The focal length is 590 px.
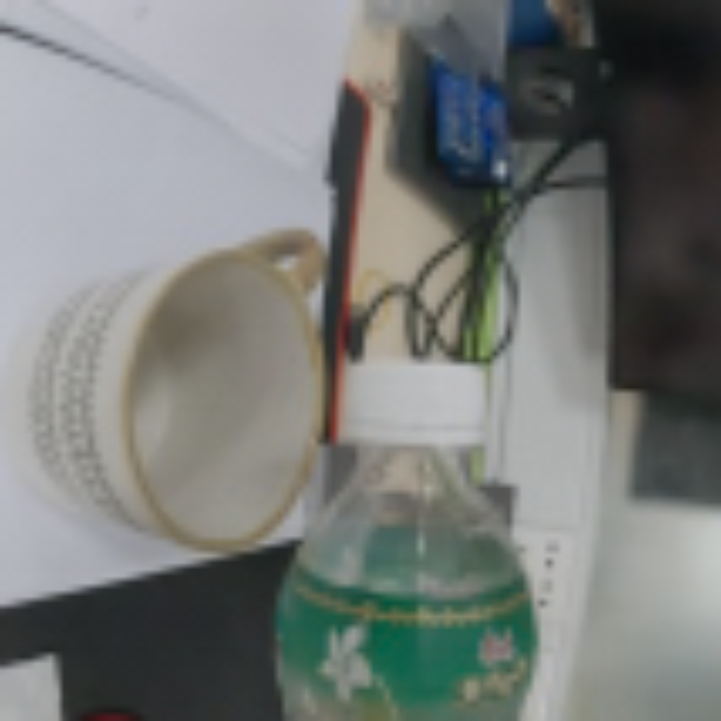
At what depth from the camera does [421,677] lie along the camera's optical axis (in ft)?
0.291

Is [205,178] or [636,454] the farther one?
[636,454]

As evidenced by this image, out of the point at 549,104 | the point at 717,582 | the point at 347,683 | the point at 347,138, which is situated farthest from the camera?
the point at 549,104

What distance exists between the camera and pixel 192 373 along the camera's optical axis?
22.4 cm

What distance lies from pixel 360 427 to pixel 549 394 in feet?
1.483

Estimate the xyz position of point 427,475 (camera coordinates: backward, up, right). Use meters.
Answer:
(-0.107, -0.021, 0.012)

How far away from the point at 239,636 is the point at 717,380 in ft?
1.304

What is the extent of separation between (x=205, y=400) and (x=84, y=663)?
0.122 m

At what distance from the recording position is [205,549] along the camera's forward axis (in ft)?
0.494

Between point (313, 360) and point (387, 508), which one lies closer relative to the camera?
point (387, 508)

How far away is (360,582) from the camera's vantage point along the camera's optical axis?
96 millimetres

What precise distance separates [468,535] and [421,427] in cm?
2.2

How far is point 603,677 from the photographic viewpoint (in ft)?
1.565

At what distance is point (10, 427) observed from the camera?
170mm

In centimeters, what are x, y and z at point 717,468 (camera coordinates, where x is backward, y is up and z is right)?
(-46.6, -8.5, 32.8)

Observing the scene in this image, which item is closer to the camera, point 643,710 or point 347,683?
point 347,683

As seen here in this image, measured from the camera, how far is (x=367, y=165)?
15.92 inches

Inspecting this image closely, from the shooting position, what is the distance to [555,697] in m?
0.463

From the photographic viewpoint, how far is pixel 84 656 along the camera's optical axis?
0.203 m

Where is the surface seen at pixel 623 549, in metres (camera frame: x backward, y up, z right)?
(-0.496, -0.170, 0.249)

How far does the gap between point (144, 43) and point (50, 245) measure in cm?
10.4

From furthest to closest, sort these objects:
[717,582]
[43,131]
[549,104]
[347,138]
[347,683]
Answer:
[549,104] → [717,582] → [347,138] → [43,131] → [347,683]

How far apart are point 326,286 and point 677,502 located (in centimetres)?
37.5
